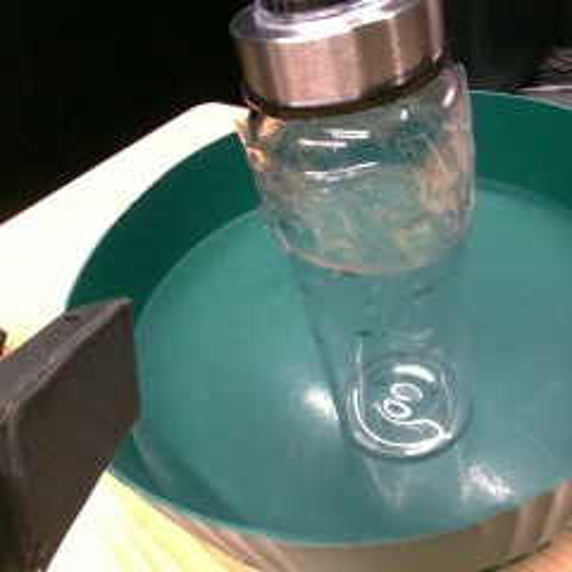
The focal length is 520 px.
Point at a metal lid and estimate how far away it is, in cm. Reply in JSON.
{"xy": [330, 53], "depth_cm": 10.6}
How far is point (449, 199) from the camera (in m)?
0.131
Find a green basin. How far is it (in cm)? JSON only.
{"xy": [239, 458], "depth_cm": 22.6}
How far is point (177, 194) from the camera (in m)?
0.317
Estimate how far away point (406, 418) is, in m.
0.190
